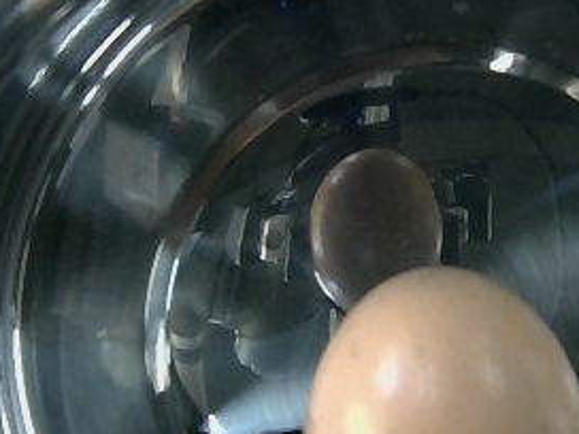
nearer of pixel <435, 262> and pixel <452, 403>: Pixel <452, 403>.
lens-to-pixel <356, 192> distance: 23.4 cm.
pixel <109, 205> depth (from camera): 23.5 cm.
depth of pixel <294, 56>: 23.0 cm.
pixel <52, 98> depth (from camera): 21.0 cm.
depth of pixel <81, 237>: 23.5 cm.
